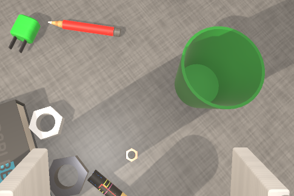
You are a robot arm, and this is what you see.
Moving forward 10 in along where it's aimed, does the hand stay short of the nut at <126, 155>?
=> No.
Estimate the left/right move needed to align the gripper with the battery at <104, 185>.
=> Left 1.5 in.
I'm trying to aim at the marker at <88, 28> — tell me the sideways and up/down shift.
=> Left 2.5 in / up 2.7 in.
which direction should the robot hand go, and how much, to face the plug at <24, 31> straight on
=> Left 5.3 in / up 2.5 in.
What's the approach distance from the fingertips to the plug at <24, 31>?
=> 8.3 in.
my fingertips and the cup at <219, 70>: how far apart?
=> 9.6 in.
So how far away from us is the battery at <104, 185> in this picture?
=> 11.2 in.
